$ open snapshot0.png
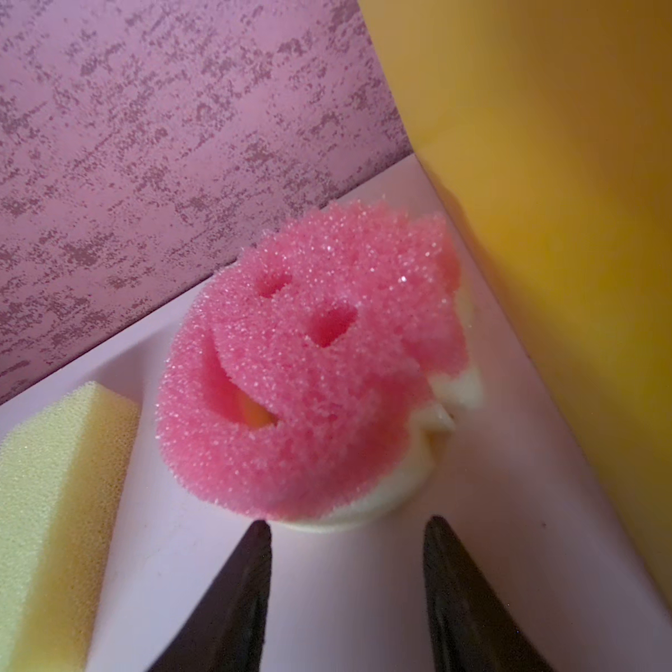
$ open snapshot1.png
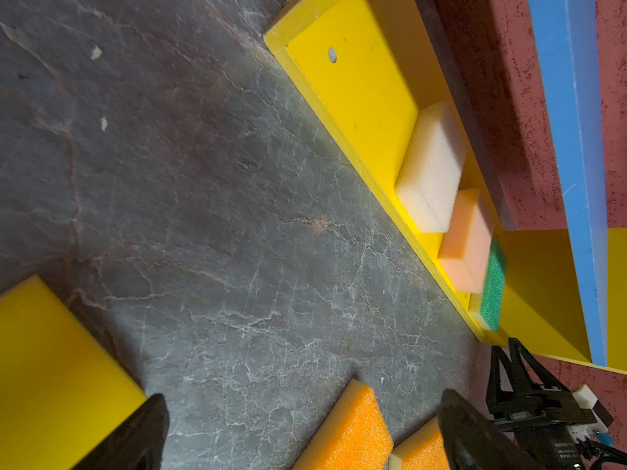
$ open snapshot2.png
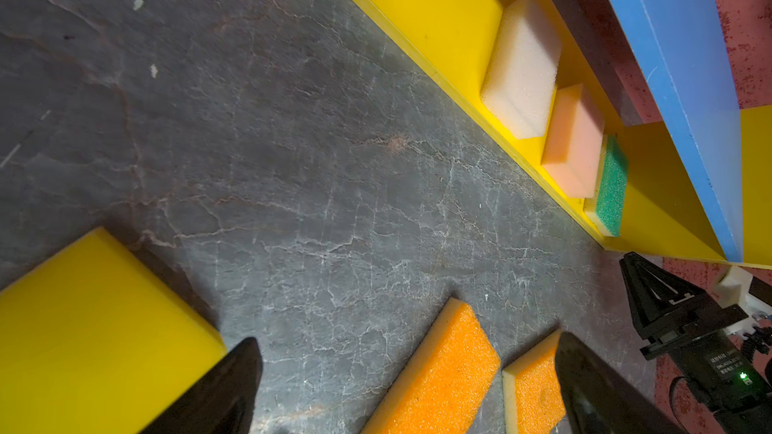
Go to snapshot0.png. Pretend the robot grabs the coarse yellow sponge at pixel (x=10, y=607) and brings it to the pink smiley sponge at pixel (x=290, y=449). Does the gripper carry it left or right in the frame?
Right
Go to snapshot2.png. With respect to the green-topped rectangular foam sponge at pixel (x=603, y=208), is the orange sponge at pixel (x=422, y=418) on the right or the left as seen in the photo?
Left
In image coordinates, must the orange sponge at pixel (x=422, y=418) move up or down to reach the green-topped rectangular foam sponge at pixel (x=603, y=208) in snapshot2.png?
Up
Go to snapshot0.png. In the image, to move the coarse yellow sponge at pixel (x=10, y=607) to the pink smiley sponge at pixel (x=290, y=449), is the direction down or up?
Up
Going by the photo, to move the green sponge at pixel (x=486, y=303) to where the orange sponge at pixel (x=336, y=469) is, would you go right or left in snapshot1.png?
Left
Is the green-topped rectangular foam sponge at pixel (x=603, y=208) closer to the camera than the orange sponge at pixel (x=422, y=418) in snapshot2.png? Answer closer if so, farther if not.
Farther
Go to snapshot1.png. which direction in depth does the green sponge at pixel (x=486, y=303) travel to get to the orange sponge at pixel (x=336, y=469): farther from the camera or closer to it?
Closer
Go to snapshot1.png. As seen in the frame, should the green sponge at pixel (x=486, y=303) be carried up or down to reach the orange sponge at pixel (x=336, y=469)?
Down
